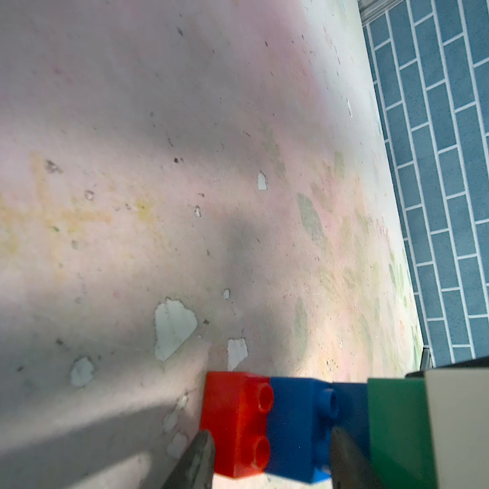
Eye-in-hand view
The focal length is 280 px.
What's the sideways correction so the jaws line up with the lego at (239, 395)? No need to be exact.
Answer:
Left: 0.01 metres
